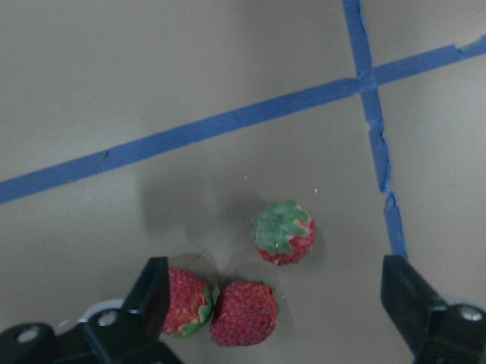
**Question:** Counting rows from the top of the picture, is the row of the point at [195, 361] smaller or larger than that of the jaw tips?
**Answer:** The row number is larger for the point at [195, 361].

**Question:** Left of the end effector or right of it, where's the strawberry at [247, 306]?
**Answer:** It's left for the strawberry at [247, 306].

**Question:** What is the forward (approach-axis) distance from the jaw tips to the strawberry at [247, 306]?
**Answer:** 0.8 centimeters ahead.

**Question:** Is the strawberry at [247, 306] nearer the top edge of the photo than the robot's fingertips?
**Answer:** No.

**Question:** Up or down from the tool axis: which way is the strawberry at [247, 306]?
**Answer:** Go down.

